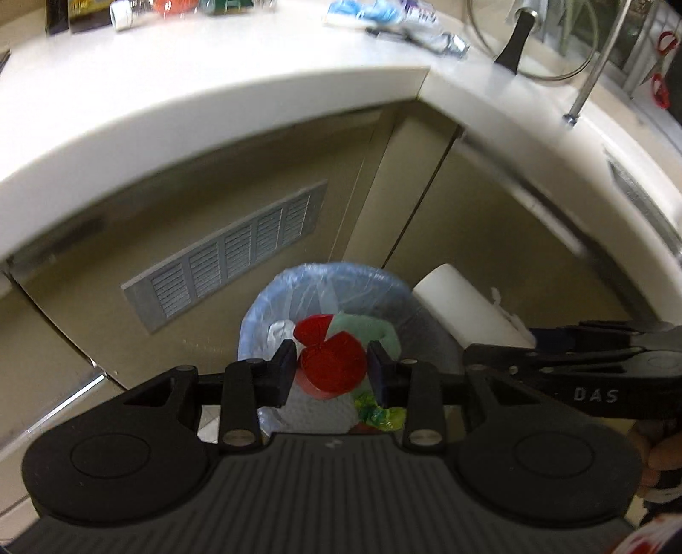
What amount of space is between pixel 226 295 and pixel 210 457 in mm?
302

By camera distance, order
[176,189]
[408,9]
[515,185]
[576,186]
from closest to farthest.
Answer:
[176,189] → [576,186] → [515,185] → [408,9]

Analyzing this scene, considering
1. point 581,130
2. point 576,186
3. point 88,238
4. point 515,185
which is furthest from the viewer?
point 581,130

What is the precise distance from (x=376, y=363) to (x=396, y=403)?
0.019 m

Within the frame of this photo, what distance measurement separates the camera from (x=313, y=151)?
27.8 cm

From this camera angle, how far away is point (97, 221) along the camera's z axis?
6.01 inches

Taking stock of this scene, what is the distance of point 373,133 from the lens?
13.03 inches

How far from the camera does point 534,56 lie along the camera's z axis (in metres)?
0.553

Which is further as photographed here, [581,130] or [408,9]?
[581,130]

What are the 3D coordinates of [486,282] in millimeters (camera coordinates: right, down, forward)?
(195, 15, 371)

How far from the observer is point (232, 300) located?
1.177 ft

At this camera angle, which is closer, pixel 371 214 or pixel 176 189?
pixel 176 189

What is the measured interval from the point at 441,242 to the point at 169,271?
32.0cm

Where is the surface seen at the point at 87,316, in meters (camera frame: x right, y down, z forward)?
(-0.189, 0.036, 0.190)

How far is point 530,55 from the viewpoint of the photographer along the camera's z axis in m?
0.556

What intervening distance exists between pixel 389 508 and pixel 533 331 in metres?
0.210

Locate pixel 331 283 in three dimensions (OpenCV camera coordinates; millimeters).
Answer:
(-1, 17, 403)

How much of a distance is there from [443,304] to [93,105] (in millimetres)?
245

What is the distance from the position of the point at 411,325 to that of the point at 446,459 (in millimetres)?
359

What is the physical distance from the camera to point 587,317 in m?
0.276

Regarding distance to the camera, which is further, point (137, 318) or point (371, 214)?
point (371, 214)

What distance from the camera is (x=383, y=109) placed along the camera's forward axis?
30.9 cm

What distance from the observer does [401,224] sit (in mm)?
431
